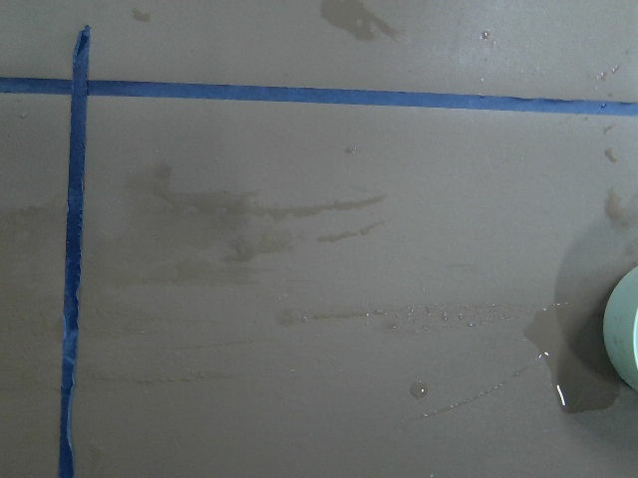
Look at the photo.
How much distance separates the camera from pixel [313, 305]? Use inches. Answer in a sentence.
Pixel [313, 305] is at a depth of 12.2 in.
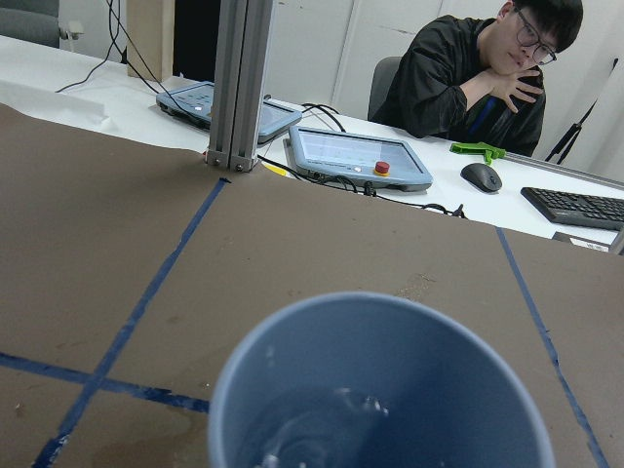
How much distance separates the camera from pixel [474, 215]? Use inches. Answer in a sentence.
Pixel [474, 215] is at a depth of 36.2 in.
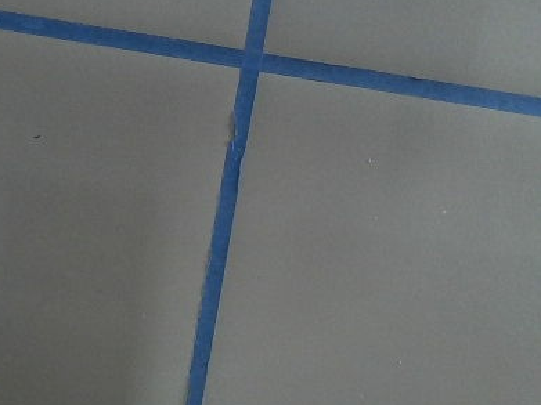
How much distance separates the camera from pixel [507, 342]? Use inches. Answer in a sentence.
Pixel [507, 342] is at a depth of 14.2 in.
